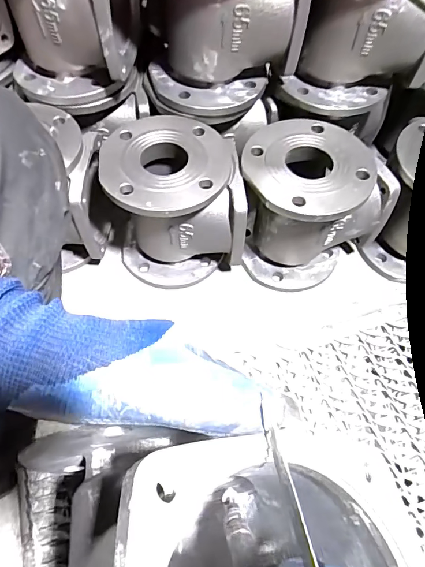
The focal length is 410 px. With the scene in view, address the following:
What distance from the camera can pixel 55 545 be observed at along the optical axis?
328 mm

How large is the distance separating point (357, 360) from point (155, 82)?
1.589ft

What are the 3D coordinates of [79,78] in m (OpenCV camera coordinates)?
(-0.195, -0.300, 0.608)

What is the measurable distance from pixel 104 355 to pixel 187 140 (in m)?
0.45

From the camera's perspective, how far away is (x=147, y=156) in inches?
22.89

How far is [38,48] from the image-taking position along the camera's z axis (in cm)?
57.1

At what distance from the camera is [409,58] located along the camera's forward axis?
540 millimetres

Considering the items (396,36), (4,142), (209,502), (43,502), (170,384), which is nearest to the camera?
(170,384)

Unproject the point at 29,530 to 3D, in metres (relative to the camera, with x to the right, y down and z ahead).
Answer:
(-0.147, 0.199, 0.334)

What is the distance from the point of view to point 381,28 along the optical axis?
0.51m

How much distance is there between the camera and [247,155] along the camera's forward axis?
0.57 metres

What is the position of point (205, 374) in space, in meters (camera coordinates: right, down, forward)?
(-0.003, 0.042, 0.193)

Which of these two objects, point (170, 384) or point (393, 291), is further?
point (393, 291)

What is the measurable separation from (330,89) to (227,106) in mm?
154

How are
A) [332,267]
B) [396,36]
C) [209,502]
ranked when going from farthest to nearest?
[332,267] > [396,36] > [209,502]

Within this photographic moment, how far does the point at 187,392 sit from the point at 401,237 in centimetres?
59.1

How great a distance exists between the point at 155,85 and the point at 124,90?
0.05 m

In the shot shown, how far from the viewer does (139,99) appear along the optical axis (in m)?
0.69

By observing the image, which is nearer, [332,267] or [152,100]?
[152,100]

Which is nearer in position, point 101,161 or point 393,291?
point 101,161

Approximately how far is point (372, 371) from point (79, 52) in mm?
555

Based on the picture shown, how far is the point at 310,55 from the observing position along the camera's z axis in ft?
1.90

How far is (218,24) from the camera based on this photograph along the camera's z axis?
51.9 cm
